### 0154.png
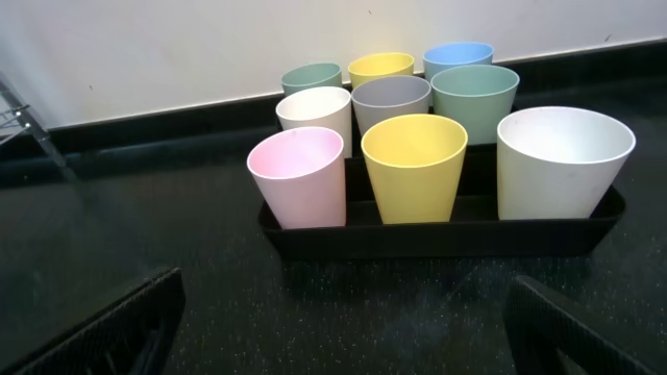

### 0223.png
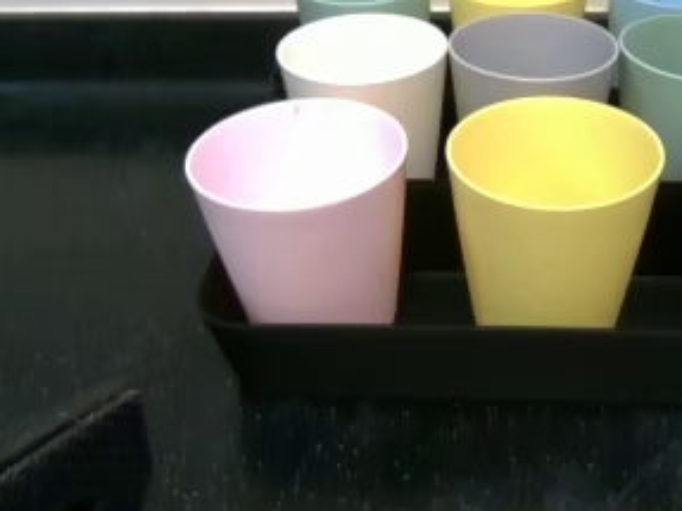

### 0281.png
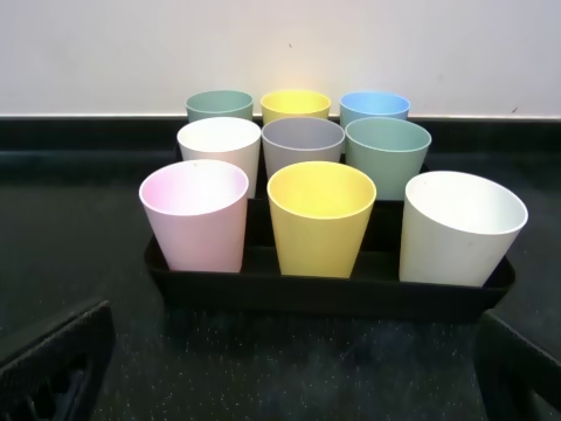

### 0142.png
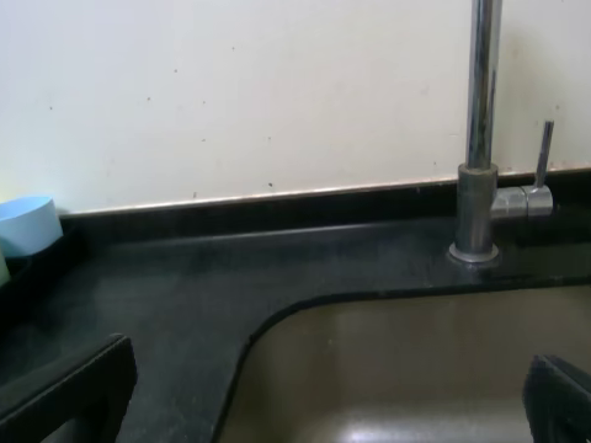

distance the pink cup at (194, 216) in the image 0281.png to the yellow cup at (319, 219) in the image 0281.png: 8.2 cm
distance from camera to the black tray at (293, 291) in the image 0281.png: 27.2 cm
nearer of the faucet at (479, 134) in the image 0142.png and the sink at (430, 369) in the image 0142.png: The faucet
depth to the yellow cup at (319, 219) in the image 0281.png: 24.5 cm
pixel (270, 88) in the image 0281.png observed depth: 47.9 cm
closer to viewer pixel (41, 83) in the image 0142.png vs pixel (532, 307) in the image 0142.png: Pixel (532, 307) in the image 0142.png
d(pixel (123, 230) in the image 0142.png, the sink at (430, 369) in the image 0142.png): 41.1 cm
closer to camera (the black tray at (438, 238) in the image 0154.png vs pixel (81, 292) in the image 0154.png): The black tray at (438, 238) in the image 0154.png
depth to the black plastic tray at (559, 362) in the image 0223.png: 26.1 cm
